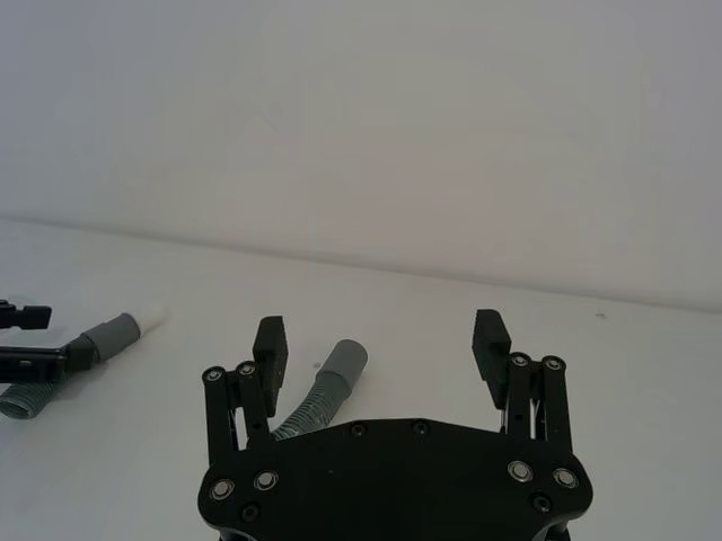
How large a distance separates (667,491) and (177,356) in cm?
35.9

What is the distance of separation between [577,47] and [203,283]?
39.3cm

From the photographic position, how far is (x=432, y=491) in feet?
0.326

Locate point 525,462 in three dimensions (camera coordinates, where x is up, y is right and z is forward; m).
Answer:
(-0.046, 0.039, 0.105)

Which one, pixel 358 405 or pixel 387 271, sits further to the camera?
pixel 387 271

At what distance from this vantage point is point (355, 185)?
1.483ft

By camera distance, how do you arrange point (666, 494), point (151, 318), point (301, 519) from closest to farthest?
point (301, 519), point (666, 494), point (151, 318)

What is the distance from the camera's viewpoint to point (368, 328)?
1.316 ft

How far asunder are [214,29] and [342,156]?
161 mm

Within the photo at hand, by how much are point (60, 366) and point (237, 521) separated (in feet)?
0.931

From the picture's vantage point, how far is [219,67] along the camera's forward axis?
417 mm

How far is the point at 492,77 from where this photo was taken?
1.206 ft

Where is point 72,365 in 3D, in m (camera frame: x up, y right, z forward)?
(-0.069, -0.210, 0.318)

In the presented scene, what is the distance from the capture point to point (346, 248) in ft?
1.620

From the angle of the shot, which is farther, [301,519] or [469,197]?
[469,197]

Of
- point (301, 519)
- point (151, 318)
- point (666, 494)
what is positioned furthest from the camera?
point (151, 318)

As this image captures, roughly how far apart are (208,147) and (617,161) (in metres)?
0.393

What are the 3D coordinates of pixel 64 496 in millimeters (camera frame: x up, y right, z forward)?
(-135, -178, 262)

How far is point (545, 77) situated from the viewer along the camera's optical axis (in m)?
0.358

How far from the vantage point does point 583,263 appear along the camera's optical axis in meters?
0.436

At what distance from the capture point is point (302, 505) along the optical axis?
0.097 meters

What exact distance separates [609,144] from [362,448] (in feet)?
1.210

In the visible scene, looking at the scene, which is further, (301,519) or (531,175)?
(531,175)
